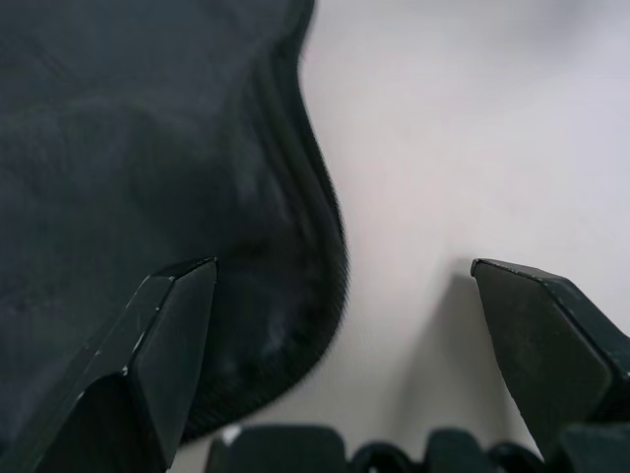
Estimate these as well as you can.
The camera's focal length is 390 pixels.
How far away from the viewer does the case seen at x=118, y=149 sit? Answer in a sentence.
The scene depth at the case seen at x=118, y=149 is 12.3 cm.
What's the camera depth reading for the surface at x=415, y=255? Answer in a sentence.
In this image, the depth of the surface at x=415, y=255 is roughly 11.6 cm.
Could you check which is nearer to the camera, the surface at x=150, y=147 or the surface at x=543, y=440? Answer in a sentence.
Between the surface at x=150, y=147 and the surface at x=543, y=440, the one closer to the camera is the surface at x=543, y=440.
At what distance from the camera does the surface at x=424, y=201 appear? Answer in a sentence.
The estimated depth of the surface at x=424, y=201 from the camera is 12.4 cm.
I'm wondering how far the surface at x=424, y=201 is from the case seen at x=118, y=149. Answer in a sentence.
The actual distance between the case seen at x=118, y=149 and the surface at x=424, y=201 is close to 9.9 cm.
